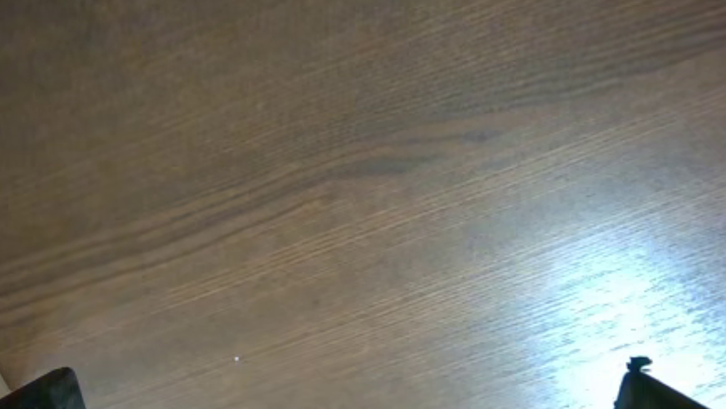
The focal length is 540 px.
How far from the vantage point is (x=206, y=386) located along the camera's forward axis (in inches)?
12.90

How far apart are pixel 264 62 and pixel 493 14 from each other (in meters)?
0.127

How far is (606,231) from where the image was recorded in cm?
32.1

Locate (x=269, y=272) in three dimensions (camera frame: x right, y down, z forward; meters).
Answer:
(-0.055, 0.040, 0.316)

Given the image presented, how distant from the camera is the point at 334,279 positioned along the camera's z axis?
1.045 feet

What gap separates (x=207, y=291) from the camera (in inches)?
12.45

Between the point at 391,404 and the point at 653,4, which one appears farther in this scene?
the point at 391,404

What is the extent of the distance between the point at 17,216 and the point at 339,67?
0.202 m

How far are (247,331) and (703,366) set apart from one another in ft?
0.927

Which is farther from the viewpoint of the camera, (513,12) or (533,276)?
(533,276)

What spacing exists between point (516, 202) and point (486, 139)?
41mm

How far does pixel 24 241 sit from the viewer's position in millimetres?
306

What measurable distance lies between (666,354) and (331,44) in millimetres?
276

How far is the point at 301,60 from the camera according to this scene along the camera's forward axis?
295 mm

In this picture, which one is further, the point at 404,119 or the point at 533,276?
the point at 533,276

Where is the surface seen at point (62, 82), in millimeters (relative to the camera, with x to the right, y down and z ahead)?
(-165, -67, 291)

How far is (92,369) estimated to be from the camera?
12.69 inches

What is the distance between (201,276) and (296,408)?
0.330 ft

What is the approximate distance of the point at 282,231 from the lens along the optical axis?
312mm

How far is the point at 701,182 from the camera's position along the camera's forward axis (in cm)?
31.8

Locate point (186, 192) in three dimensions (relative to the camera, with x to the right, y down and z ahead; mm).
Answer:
(-101, -7, 305)
